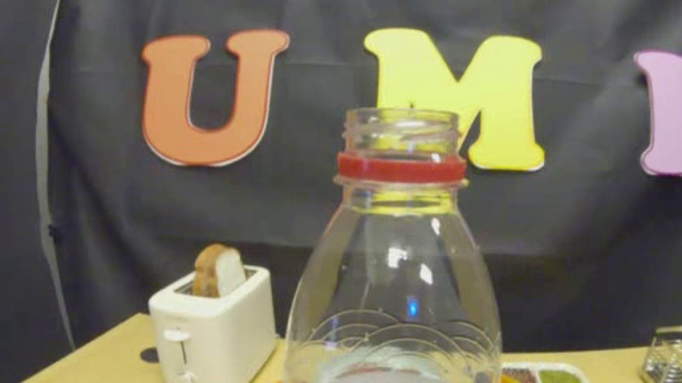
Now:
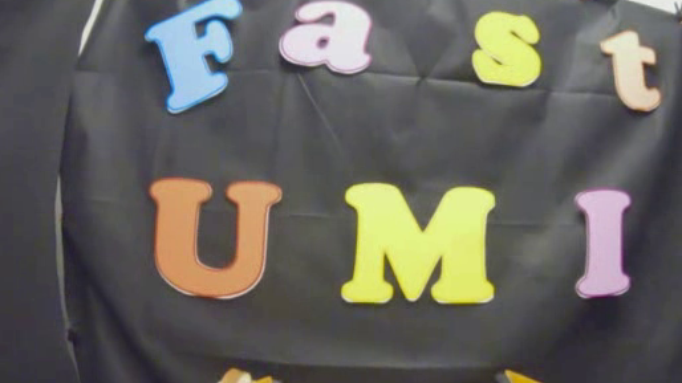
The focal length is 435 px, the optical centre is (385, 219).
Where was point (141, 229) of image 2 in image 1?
[130, 95]
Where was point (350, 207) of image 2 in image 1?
[370, 54]
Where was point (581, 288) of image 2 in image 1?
[647, 162]
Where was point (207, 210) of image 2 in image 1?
[204, 65]
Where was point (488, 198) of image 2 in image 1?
[533, 49]
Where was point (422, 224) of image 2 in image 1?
[456, 74]
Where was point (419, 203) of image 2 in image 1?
[453, 51]
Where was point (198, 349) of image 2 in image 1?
[187, 232]
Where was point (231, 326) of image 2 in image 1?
[226, 201]
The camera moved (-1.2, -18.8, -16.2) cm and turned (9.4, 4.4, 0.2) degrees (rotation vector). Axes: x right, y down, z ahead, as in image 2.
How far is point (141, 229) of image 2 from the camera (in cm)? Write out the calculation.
In image 1: (130, 95)
Lens distortion: too large to triangulate
Depth ~ 91.7 cm
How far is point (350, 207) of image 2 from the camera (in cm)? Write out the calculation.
In image 1: (370, 54)
Lens distortion: too large to triangulate
Depth ~ 95.7 cm
